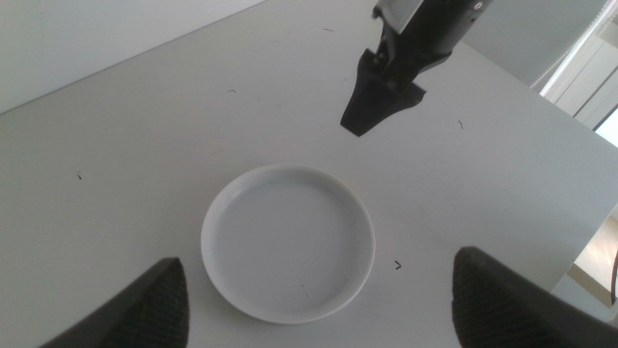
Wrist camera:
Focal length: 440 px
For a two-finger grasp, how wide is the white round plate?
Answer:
19.7 cm
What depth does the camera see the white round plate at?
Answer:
51.5 cm
